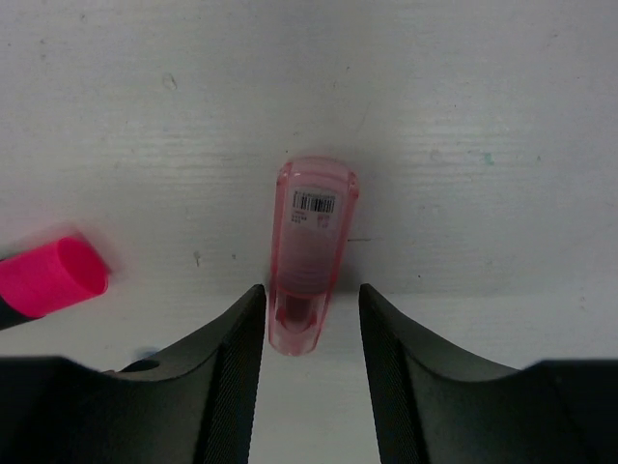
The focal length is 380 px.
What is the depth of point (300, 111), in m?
0.12
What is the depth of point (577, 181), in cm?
12.9
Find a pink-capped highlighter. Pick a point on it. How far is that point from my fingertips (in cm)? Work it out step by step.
Where the fingertips would meet: pixel (313, 283), depth: about 14.9 cm
Pink-capped highlighter: pixel (48, 278), depth: about 13.8 cm
Ahead = object depth - fingertip depth = 13.8 - 14.9 = -1.1 cm
Right of the fingertips: about -9.7 cm
Down from the fingertips: about -0.3 cm
Total distance = sqrt(ahead^2 + right^2 + down^2) = sqrt((-1.1)^2 + (-9.7)^2 + (-0.3)^2) = 9.8 cm
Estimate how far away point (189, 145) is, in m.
0.13
